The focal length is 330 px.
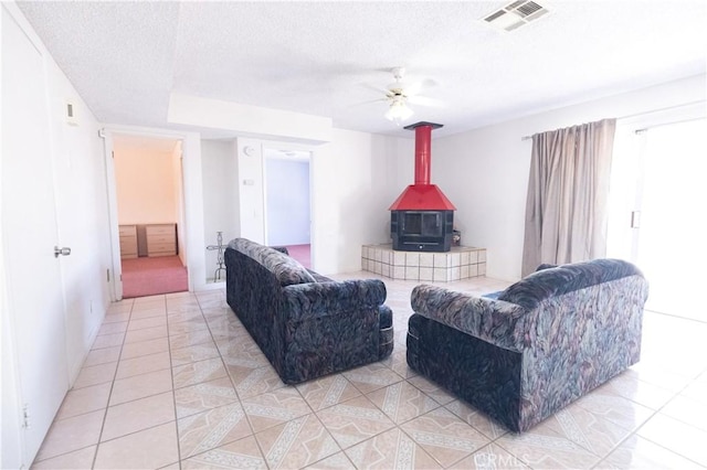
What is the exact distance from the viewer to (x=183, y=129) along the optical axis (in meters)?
3.95

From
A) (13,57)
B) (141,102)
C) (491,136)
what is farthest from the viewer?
(491,136)

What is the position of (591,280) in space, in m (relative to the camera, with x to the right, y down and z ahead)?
(1.31, 0.25, 1.80)

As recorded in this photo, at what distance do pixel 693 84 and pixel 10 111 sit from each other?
16.8 feet

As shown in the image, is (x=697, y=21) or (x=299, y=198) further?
(x=299, y=198)

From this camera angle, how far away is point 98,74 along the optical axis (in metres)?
2.36

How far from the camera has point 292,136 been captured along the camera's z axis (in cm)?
440

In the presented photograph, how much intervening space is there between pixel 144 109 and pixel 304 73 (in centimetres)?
163

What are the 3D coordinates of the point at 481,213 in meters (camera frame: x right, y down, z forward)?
(2.05, -0.35, 5.27)

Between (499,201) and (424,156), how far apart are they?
132 centimetres

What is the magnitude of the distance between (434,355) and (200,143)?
405 centimetres

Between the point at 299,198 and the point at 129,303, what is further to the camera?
the point at 299,198

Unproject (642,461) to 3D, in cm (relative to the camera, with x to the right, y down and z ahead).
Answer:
(132, 103, 149)

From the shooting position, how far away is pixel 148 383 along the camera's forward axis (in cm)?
215

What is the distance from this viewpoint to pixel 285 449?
5.16 ft

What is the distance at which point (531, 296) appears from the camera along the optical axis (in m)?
1.56

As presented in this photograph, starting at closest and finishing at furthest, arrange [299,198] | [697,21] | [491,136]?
[697,21] < [491,136] < [299,198]

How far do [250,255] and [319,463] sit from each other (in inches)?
68.9

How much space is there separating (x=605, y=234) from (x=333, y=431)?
372 cm

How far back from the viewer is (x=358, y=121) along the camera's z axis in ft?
15.8

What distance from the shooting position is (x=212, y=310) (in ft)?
11.8

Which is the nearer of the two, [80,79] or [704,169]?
[80,79]

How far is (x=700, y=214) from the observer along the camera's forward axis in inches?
128
